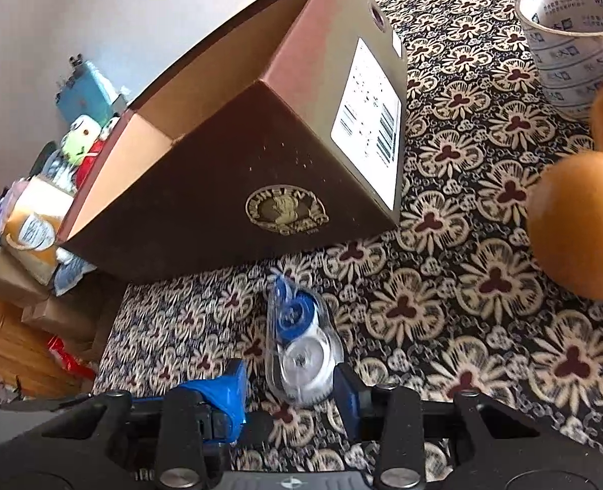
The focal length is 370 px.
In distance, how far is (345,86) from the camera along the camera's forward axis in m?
0.182

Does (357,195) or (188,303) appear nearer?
(357,195)

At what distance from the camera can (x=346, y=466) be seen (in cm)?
15.1

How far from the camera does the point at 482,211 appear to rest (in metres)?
0.179

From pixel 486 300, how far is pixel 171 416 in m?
0.141

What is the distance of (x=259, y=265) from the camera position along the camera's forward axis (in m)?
0.271

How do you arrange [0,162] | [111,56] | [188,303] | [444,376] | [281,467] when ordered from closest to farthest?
[444,376]
[281,467]
[188,303]
[111,56]
[0,162]

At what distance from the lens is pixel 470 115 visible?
21.6cm

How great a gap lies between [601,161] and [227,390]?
5.64 inches

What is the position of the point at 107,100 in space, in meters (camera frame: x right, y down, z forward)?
(-0.496, -0.385, 0.828)

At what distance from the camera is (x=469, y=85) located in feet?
0.752

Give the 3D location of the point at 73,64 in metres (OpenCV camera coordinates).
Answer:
(-0.608, -0.504, 0.796)

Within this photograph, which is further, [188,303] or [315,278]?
[188,303]

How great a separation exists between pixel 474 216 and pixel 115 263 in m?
0.296

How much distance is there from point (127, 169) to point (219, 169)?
0.970 ft

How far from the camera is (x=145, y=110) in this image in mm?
418

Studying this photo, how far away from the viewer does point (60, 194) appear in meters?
0.831

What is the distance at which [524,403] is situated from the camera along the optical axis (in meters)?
0.121

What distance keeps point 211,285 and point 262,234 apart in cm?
9.6

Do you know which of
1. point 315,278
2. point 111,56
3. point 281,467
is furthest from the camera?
point 111,56

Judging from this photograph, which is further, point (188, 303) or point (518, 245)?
point (188, 303)

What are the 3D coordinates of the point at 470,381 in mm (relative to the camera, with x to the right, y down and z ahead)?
(73, 57, 141)

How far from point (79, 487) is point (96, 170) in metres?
0.408
